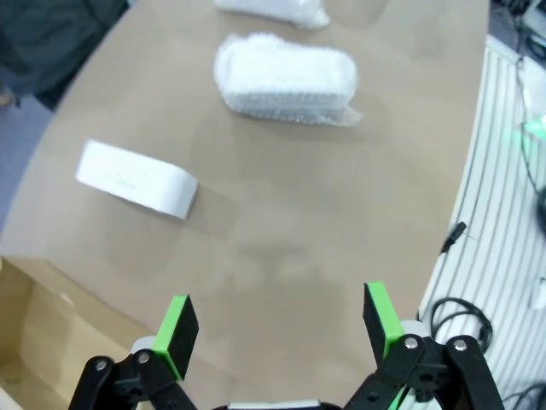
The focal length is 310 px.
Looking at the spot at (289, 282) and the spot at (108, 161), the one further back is the spot at (289, 282).
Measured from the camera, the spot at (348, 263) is 35.0cm away.
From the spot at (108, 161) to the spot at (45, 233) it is 18.4cm.
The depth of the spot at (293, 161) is 37.1cm.
